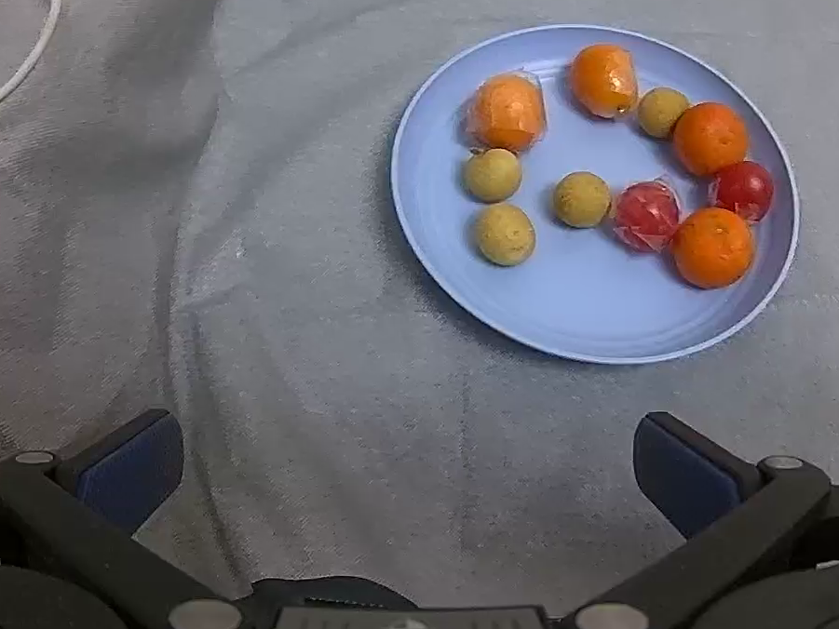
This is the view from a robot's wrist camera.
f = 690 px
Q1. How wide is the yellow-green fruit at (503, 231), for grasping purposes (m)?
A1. About 0.026 meters across.

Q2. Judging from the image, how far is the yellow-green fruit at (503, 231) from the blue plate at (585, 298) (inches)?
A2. Around 1.9 inches.

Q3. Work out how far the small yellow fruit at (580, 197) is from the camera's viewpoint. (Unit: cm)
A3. 31.4 centimeters.

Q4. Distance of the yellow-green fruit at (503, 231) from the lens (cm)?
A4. It's roughly 30.6 centimeters from the lens.

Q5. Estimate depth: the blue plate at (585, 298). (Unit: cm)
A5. The blue plate at (585, 298) sits about 30.6 centimeters away.

